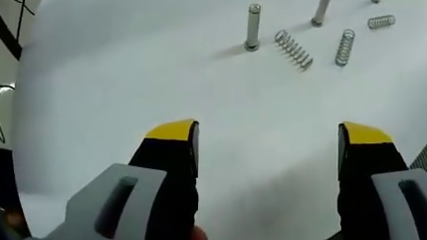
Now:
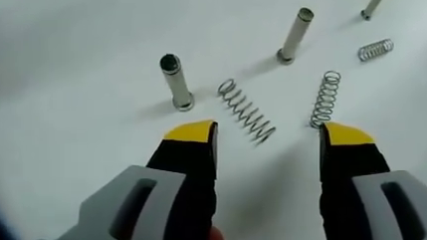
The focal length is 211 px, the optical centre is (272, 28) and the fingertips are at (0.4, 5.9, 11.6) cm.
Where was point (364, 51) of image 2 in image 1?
[373, 21]
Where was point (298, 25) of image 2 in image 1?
out of view
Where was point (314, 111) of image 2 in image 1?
[337, 54]
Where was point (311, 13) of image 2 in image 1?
out of view
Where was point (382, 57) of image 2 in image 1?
[386, 28]
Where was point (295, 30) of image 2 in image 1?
[322, 1]
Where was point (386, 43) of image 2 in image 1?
[390, 18]
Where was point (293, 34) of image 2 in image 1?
[321, 3]
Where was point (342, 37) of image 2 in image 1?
[356, 12]
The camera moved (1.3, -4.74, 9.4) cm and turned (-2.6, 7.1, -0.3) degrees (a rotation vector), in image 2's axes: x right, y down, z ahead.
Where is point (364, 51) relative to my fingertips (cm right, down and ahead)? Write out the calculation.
In image 1: (373, 21)
Lens distortion: large, but it has little effect on this depth
With the camera's turn undone = (373, 21) rotated by (2.6, -7.1, 0.3) degrees = (343, 12)
Disparity in y = 12 - 51 = -39 px
Pixels from centre = 12 - 28 = -16 px
Depth = (focal length * move down - pixels from centre * move ahead) / disparity = (211 * (-4.74) - (-16) * 9.4) / (-39) = (-1000.14 - (-150.4)) / (-39) = -849.74 / (-39) = 21.8 cm
Right of the camera: about 10.3 cm
Down from the camera: about 2.6 cm
Offset = (right, down, depth) - fingertips = (10.3, 2.6, 21.8) - (0.4, 5.9, 11.6) = (9.9, -3.3, 10.2) cm
If I closed now, would that point be between the fingertips? no
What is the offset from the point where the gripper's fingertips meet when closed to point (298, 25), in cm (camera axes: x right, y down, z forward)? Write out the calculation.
In image 1: out of view, so can't triangulate
Depth: about 15.4 cm
Right of the camera = (x - centre x) * depth / focal length = (298 - 272) * 15.4 / 211 = 1.9 cm
Down from the camera = (y - centre y) * depth / focal length = (25 - 28) * 15.4 / 211 = -0.2 cm
Offset = (right, down, depth) - fingertips = (1.9, -0.2, 15.4) - (0.4, 5.9, 11.6) = (1.5, -6.1, 3.8) cm
If I closed now, would that point be between the fingertips? no
